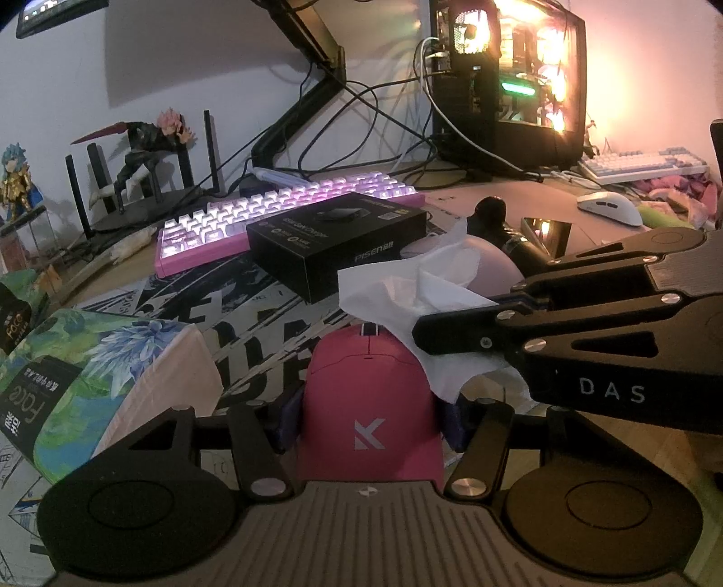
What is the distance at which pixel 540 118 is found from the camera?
2.068ft

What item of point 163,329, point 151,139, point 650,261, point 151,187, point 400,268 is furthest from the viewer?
point 151,187

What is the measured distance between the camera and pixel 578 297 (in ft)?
0.409

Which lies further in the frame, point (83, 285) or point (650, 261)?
point (83, 285)

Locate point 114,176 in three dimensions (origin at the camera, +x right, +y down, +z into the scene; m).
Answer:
(-0.475, -0.248, 0.456)

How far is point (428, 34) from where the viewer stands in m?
0.559

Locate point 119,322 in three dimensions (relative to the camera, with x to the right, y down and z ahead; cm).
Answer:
(-12.8, 0.7, 13.8)

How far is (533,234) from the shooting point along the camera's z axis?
311mm

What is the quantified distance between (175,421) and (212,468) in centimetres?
6.6

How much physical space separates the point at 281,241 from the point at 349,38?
1.848ft

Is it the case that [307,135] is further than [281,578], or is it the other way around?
[307,135]

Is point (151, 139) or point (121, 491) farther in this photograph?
point (151, 139)

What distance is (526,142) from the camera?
23.32 inches

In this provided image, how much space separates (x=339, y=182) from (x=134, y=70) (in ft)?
1.510

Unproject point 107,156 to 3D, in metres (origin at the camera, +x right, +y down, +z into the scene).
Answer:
(-0.483, -0.284, 0.431)

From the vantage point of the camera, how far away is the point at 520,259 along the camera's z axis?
0.237 meters

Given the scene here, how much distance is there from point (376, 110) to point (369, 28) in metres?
0.202

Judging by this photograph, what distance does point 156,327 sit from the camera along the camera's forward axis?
135 mm

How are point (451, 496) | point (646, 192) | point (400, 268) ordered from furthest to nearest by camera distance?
1. point (646, 192)
2. point (400, 268)
3. point (451, 496)

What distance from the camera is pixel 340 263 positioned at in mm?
247

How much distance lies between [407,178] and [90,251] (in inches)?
20.72

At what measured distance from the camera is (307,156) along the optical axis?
62.4 centimetres
